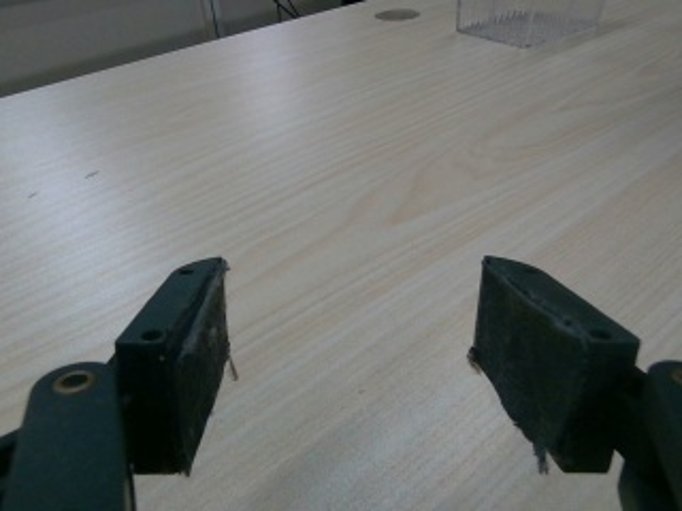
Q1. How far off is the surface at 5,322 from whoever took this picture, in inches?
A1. 6.7 in

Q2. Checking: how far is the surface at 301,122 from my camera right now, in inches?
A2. 11.7 in

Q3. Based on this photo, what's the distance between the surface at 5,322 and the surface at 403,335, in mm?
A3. 151 mm

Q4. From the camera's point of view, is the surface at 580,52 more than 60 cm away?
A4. No

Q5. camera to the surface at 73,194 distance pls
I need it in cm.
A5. 24.2 cm

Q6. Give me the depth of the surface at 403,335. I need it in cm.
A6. 16.0 cm

